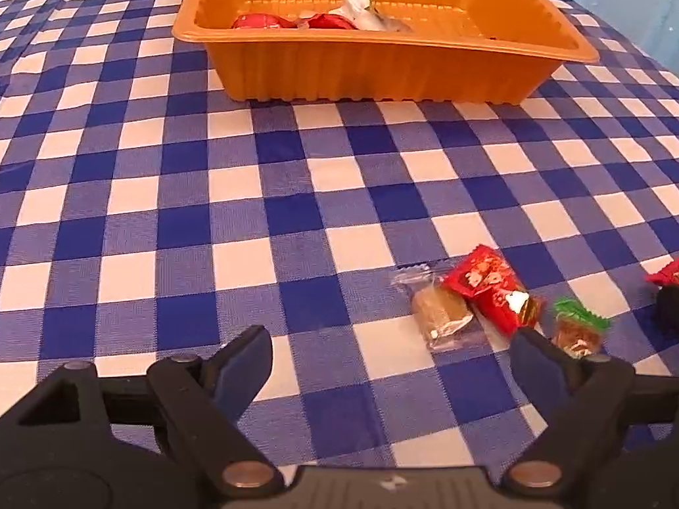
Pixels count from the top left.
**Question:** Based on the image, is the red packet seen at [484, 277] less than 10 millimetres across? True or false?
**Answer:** false

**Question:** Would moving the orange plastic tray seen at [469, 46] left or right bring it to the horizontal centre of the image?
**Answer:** left

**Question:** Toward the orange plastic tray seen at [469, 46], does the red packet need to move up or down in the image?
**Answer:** up

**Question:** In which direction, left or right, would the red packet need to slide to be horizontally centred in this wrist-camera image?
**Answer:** left

